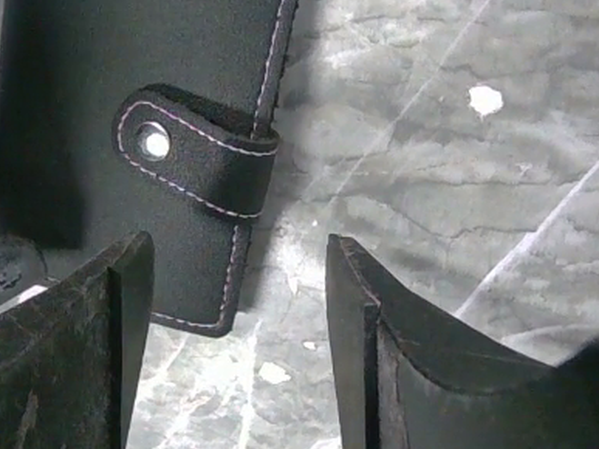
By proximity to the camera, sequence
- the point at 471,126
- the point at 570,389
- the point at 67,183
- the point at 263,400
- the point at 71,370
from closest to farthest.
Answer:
the point at 570,389, the point at 71,370, the point at 471,126, the point at 67,183, the point at 263,400

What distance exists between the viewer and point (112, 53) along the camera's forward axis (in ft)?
0.520

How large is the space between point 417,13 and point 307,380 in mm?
102

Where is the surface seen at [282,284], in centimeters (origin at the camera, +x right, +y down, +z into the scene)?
(-0.5, 1.6, 18.2)

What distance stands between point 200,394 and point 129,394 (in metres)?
0.076

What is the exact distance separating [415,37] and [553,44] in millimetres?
29

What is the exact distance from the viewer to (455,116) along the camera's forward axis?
15.2cm

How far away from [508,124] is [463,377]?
0.299ft

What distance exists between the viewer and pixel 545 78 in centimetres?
14.3

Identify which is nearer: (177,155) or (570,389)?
(570,389)

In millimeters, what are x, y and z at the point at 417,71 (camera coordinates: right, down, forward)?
(27, -35, 152)

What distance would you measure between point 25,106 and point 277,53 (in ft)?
0.234

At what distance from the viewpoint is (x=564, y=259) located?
15.6 cm

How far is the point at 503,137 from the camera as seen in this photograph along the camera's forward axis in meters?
0.150

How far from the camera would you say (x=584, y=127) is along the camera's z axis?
14.5 cm

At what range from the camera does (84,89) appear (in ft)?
0.537

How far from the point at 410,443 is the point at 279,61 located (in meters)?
0.102

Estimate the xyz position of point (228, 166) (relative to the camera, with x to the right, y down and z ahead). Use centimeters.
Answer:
(-1.7, -1.3, 15.3)

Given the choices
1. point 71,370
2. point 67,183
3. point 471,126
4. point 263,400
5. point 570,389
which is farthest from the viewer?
point 263,400

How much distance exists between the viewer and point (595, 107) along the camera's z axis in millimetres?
143

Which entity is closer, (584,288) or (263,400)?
(584,288)

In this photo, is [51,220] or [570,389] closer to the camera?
[570,389]

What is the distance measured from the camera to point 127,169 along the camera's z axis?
16.7 cm
